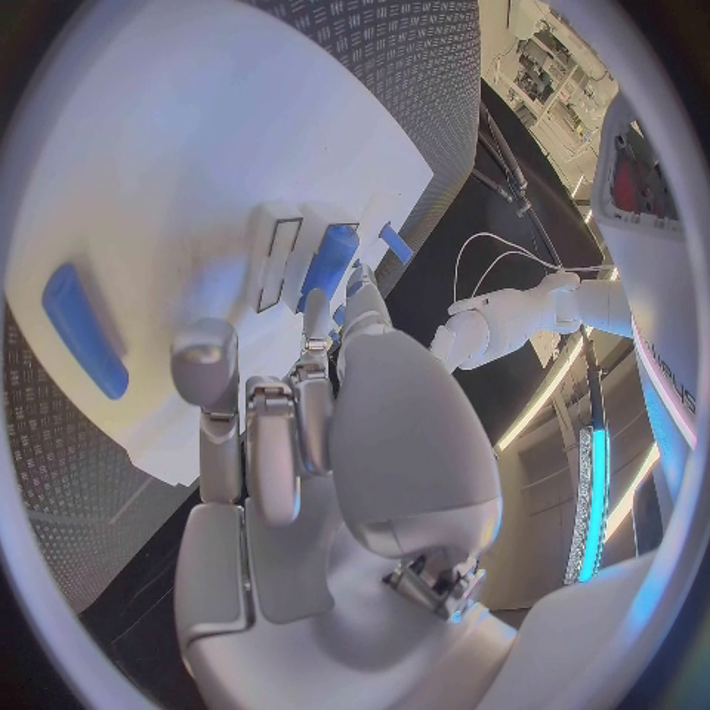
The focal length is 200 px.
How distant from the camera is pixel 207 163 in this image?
0.160ft

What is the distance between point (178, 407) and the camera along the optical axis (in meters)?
0.12

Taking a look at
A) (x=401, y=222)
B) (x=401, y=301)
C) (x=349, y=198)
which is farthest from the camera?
(x=401, y=301)

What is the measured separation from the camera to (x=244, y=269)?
0.10 m

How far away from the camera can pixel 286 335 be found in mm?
214

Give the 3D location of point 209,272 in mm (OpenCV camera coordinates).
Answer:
(-68, -32, 81)

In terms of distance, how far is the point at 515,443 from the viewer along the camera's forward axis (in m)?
2.12

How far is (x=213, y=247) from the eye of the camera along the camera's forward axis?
7.5cm

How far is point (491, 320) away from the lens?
12.79 inches

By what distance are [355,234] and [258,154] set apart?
0.08 metres

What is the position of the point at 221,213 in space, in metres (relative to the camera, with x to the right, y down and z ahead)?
(-0.054, -0.048, 0.067)

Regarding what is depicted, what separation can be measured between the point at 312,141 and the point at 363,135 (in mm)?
41

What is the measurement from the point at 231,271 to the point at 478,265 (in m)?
0.83

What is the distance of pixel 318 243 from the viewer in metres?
0.11

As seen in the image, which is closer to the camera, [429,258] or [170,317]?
[170,317]

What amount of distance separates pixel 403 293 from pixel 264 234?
776 mm

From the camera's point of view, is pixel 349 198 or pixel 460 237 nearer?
pixel 349 198

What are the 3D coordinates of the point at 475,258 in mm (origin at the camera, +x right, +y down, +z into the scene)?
(488, -295, 641)

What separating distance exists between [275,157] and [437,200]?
0.42 metres

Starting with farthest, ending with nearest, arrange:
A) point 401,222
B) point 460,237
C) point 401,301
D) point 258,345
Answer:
point 401,301, point 460,237, point 401,222, point 258,345

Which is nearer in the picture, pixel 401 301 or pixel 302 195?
pixel 302 195

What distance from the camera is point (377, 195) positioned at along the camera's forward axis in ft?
0.54

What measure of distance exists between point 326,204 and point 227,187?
0.07 m
